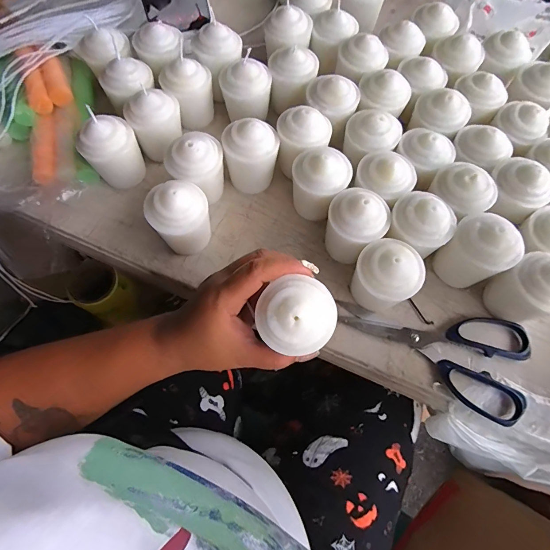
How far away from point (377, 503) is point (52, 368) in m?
0.36

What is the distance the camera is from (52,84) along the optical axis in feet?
1.32

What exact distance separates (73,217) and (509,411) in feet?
1.57

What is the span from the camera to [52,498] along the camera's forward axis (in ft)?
0.60

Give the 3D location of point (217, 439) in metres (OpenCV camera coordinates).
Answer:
(-0.065, 0.186, 0.395)

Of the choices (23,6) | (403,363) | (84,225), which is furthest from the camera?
(23,6)

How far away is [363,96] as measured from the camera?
38.4 cm

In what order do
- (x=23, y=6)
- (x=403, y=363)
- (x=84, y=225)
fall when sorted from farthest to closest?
(x=23, y=6) → (x=84, y=225) → (x=403, y=363)

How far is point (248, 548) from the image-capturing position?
20.9cm

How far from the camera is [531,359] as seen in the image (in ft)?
1.09

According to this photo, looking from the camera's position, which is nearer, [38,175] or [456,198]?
[456,198]

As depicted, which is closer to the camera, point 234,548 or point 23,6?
point 234,548

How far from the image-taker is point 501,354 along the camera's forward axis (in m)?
0.33

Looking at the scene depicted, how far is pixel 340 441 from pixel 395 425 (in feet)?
0.25

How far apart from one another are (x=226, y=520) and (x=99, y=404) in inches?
6.05

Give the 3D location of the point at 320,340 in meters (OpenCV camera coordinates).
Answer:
(0.033, 0.047, 0.248)

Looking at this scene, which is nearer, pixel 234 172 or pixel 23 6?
pixel 234 172

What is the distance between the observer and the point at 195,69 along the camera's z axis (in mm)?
383

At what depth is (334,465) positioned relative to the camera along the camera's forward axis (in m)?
0.41

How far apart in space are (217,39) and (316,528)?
21.29 inches

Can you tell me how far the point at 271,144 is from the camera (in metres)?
0.35

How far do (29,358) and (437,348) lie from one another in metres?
0.37

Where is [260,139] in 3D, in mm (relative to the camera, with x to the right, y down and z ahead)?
(-14, -134, 346)
